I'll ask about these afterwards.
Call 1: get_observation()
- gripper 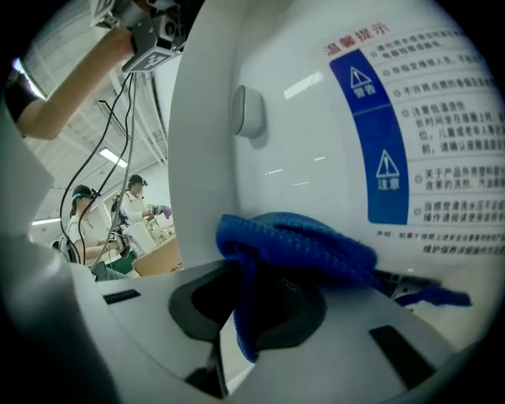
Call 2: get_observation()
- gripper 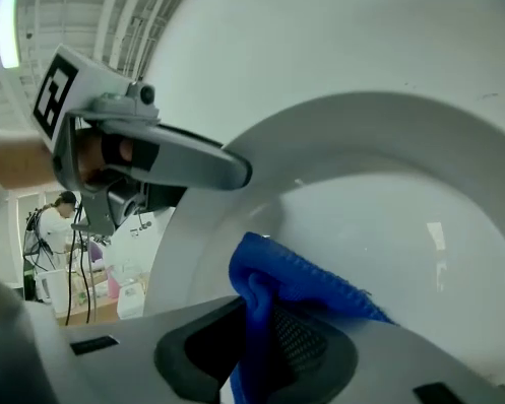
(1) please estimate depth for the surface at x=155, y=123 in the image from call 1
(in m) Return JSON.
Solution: {"value_m": 1.80}
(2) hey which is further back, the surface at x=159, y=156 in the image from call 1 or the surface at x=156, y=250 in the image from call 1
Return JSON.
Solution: {"value": "surface at x=159, y=156 in the image from call 1"}
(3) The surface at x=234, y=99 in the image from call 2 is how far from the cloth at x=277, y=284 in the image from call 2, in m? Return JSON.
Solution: {"value_m": 0.25}
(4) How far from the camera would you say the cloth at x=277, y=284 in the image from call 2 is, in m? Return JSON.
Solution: {"value_m": 0.09}
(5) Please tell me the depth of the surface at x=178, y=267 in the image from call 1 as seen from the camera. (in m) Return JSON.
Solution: {"value_m": 0.78}
